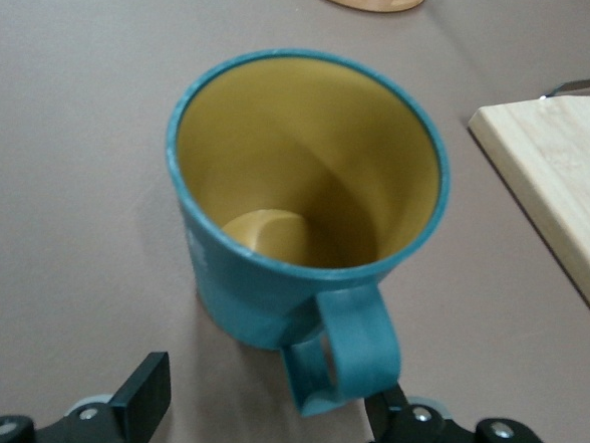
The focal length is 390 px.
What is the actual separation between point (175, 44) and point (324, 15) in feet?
0.41

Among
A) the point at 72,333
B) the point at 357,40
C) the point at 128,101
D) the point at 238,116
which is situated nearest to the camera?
the point at 238,116

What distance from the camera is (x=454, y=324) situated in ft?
0.64

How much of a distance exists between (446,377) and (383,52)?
0.24 metres

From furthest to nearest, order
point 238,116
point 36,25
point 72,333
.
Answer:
point 36,25
point 72,333
point 238,116

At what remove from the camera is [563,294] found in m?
0.21

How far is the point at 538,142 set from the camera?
0.25m

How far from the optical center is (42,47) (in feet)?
0.83

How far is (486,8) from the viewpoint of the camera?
14.55 inches

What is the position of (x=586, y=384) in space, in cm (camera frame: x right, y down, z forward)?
(14.4, 8.0, 19.0)

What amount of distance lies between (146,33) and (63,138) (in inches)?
4.18

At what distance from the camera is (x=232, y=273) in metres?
0.11

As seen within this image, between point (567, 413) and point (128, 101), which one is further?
point (128, 101)

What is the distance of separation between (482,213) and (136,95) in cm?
22.5

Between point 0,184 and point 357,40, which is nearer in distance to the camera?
point 0,184

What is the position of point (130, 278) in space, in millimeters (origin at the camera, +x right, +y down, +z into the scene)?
(-78, 27, 182)

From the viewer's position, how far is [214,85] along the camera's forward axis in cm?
12.3

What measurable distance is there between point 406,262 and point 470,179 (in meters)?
0.08

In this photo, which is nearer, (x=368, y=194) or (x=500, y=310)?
(x=368, y=194)

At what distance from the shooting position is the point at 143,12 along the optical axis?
287 millimetres

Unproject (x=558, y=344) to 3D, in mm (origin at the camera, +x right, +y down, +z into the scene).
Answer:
(136, 63, 199)

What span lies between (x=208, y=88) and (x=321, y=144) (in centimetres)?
5.7

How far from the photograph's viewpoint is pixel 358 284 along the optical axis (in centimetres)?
9.9
